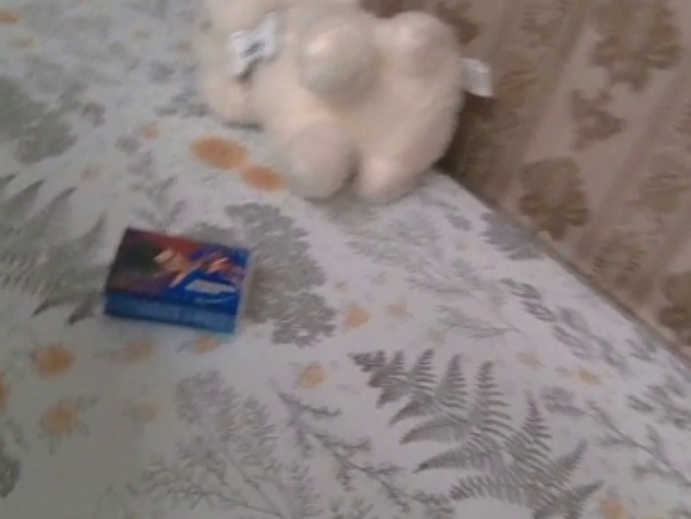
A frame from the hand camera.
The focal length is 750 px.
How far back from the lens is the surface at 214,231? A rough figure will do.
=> 19 in
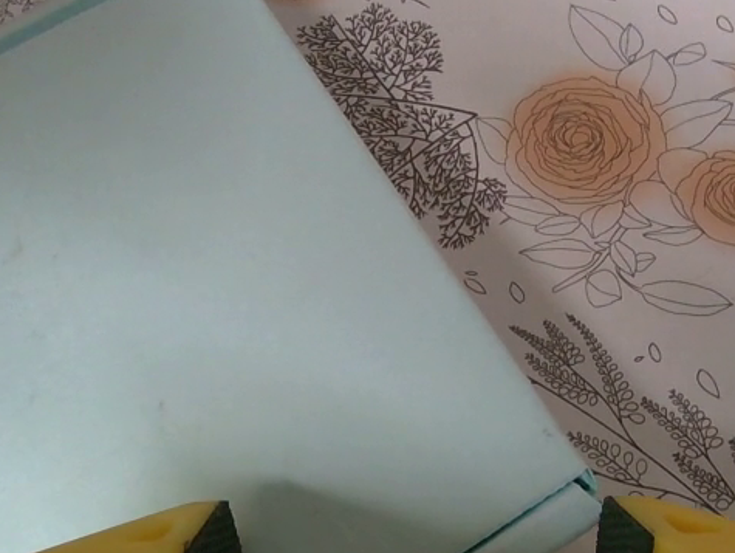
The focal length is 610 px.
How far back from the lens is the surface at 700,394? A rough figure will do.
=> 5 in
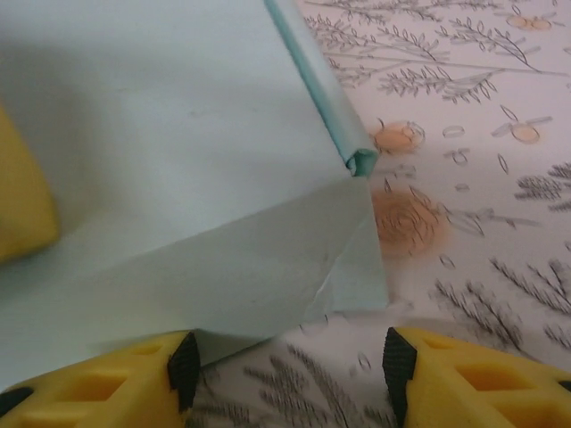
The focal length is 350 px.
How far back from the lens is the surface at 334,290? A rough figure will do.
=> 4 in
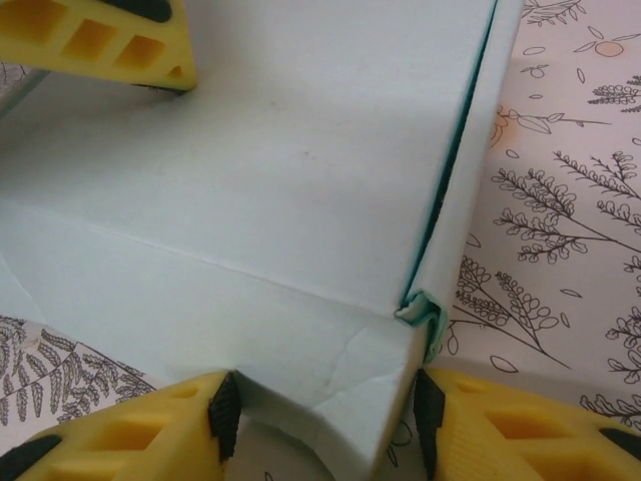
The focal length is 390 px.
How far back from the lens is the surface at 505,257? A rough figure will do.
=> 4 in
